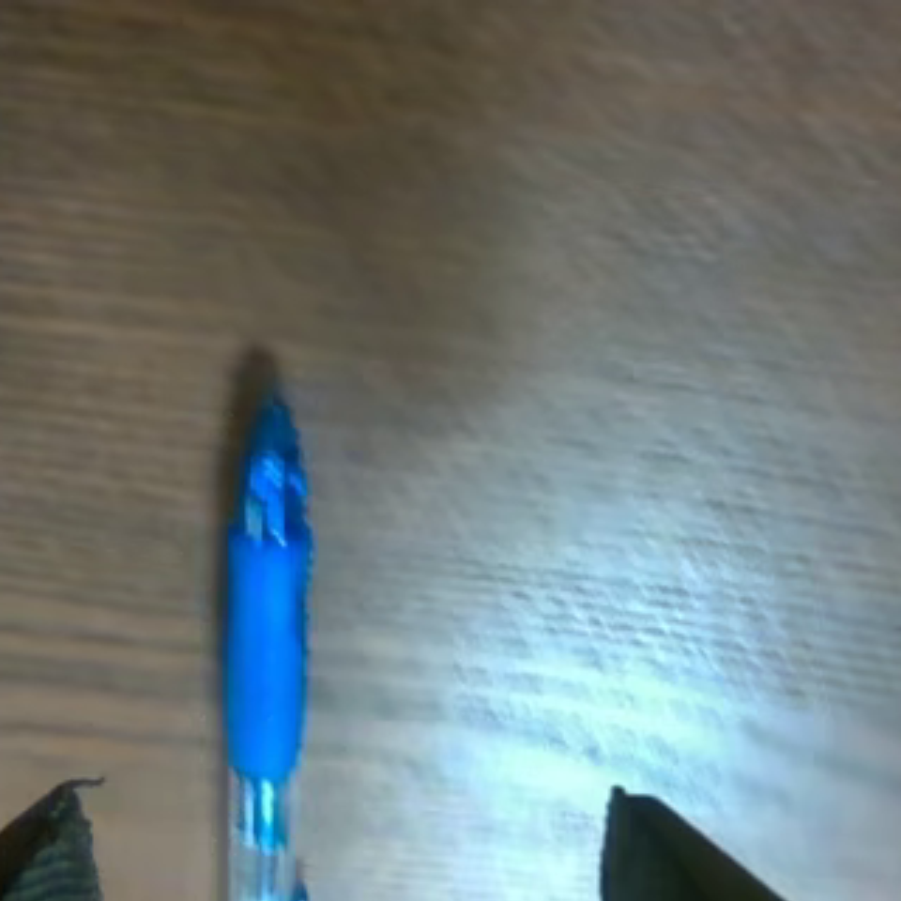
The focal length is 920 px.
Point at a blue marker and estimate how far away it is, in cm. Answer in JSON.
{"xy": [271, 536], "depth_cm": 12.1}
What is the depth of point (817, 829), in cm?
15.9
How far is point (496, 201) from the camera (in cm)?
11.0
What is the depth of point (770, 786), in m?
0.155
